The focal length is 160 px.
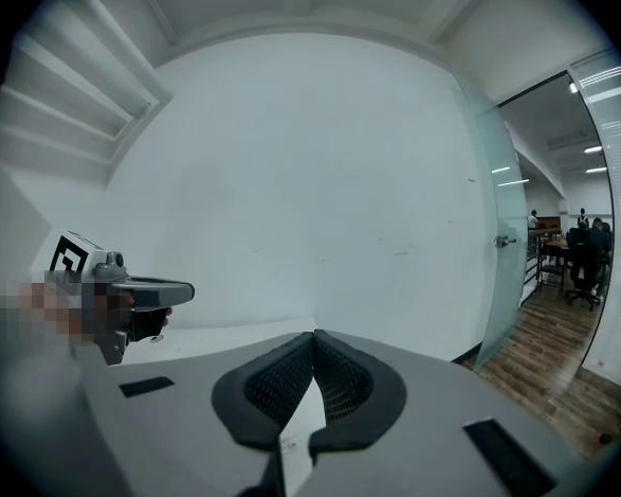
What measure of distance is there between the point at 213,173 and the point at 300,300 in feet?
2.279

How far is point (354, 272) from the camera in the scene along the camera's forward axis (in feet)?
2.299

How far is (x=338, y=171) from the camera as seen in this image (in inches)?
26.36

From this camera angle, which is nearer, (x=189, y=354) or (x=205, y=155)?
(x=189, y=354)

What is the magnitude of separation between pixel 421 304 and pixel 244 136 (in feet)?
4.053

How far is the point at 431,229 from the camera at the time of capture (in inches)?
28.46

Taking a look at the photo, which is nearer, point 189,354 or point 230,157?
point 189,354

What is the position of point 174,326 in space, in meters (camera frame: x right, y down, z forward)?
(-0.707, 0.399, 0.634)

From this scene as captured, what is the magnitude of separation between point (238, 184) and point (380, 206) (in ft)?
2.104

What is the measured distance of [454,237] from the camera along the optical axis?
74.0 cm

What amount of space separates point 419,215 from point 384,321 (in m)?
0.571

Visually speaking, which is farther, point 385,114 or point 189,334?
point 385,114

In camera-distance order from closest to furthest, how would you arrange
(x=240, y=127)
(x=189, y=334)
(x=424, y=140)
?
(x=189, y=334) → (x=240, y=127) → (x=424, y=140)

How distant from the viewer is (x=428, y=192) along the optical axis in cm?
71.1

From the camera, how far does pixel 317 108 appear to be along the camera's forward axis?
25.25 inches

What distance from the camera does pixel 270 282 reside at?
2.208ft

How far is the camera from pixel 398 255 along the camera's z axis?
714 mm

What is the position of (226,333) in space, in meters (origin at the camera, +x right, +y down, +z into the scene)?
(-0.352, 0.353, 0.584)

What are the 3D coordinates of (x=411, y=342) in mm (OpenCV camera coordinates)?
(583, 549, 755)

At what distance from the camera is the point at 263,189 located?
64.9cm

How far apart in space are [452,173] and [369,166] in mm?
579

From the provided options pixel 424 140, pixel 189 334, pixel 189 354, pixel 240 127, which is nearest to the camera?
pixel 189 354

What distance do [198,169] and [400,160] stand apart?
979 millimetres
